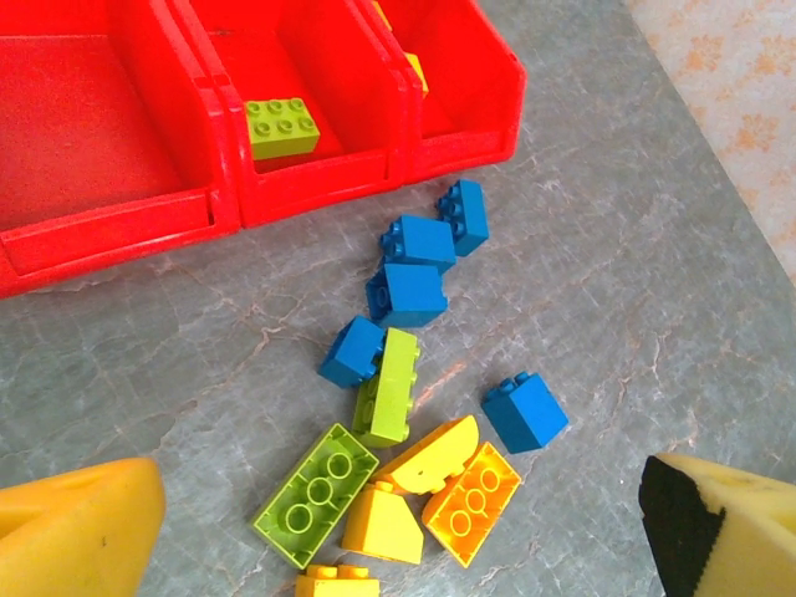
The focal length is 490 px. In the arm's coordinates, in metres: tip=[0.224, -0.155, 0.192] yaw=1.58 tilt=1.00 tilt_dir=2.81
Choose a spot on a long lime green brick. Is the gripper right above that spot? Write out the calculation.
Long lime green brick: at (302, 513)
Where the gripper would land: (229, 519)
Gap right in the image ~ 0.032 m
Gap up in the image ~ 0.004 m
Image right, in the arm's axes = (cos(yaw), sin(yaw)) = (cos(1.58), sin(1.58)) = (-0.009, 1.000)
Image up, in the arm's axes = (-sin(yaw), cos(yaw)) = (-1.000, -0.009)
Move = gap right * image right + gap up * image up = 0.032 * (-0.009, 1.000) + 0.004 * (-1.000, -0.009) = (-0.004, 0.032) m
New position = tip + move = (0.224, -0.155) + (-0.004, 0.032) = (0.220, -0.123) m
Distance to move = sqrt((-0.004)**2 + 0.032**2) = 0.032 m
Lined up (within 0.02 m)? 0.032 >= 0.02, so no
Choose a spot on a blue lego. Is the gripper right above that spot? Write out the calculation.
Blue lego: at (526, 416)
Where the gripper would land: (229, 519)
Gap right in the image ~ 0.166 m
Gap up in the image ~ 0.061 m
Image right, in the arm's axes = (cos(yaw), sin(yaw)) = (cos(1.58), sin(1.58)) = (-0.009, 1.000)
Image up, in the arm's axes = (-sin(yaw), cos(yaw)) = (-1.000, -0.009)
Move = gap right * image right + gap up * image up = 0.166 * (-0.009, 1.000) + 0.061 * (-1.000, -0.009) = (-0.062, 0.165) m
New position = tip + move = (0.224, -0.155) + (-0.062, 0.165) = (0.162, 0.010) m
Distance to move = sqrt((-0.062)**2 + 0.165**2) = 0.176 m
Lined up (within 0.02 m)? 0.176 >= 0.02, so no
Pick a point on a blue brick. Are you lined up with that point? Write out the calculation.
Blue brick: at (350, 363)
Where the gripper would land: (229, 519)
Gap right in the image ~ 0.048 m
Gap up in the image ~ 0.079 m
Image right, in the arm's axes = (cos(yaw), sin(yaw)) = (cos(1.58), sin(1.58)) = (-0.009, 1.000)
Image up, in the arm's axes = (-sin(yaw), cos(yaw)) = (-1.000, -0.009)
Move = gap right * image right + gap up * image up = 0.048 * (-0.009, 1.000) + 0.079 * (-1.000, -0.009) = (-0.079, 0.047) m
New position = tip + move = (0.224, -0.155) + (-0.079, 0.047) = (0.145, -0.108) m
Distance to move = sqrt((-0.079)**2 + 0.047**2) = 0.092 m
Lined up (within 0.02 m)? 0.092 >= 0.02, so no
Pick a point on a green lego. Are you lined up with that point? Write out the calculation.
Green lego: at (282, 129)
Where the gripper would land: (229, 519)
Gap right in the image ~ -0.004 m
Gap up in the image ~ 0.230 m
Image right, in the arm's axes = (cos(yaw), sin(yaw)) = (cos(1.58), sin(1.58)) = (-0.009, 1.000)
Image up, in the arm's axes = (-sin(yaw), cos(yaw)) = (-1.000, -0.009)
Move = gap right * image right + gap up * image up = -0.004 * (-0.009, 1.000) + 0.230 * (-1.000, -0.009) = (-0.230, -0.006) m
New position = tip + move = (0.224, -0.155) + (-0.230, -0.006) = (-0.006, -0.161) m
Distance to move = sqrt((-0.230)**2 + (-0.006)**2) = 0.230 m
Lined up (within 0.02 m)? 0.230 >= 0.02, so no
